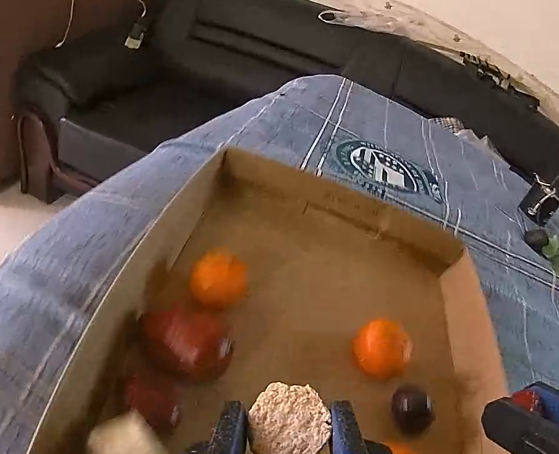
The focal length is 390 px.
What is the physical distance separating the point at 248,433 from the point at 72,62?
1.366 metres

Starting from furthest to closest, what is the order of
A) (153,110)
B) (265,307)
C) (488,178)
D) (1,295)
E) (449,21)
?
(449,21) → (153,110) → (488,178) → (265,307) → (1,295)

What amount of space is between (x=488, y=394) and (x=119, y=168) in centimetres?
109.4

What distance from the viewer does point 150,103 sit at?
122.9cm

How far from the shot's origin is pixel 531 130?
118.2 centimetres

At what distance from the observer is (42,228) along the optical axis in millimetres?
211

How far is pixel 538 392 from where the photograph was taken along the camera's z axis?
0.428 ft

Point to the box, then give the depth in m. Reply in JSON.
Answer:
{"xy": [477, 328], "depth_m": 0.226}

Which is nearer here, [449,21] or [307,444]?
[307,444]

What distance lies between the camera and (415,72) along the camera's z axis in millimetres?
1233

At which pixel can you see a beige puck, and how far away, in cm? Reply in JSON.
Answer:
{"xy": [290, 429], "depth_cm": 10.4}

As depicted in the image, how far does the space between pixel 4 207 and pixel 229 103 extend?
0.928 meters

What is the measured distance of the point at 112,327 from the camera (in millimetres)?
151

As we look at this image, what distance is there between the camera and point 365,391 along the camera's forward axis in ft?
0.617

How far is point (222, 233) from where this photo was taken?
253 mm

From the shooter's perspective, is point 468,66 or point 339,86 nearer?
point 339,86

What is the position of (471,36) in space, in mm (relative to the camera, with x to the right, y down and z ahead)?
(740, -811, 1278)

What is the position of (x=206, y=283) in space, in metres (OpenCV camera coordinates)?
(-0.036, 0.027, 0.189)

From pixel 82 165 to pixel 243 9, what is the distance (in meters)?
0.819
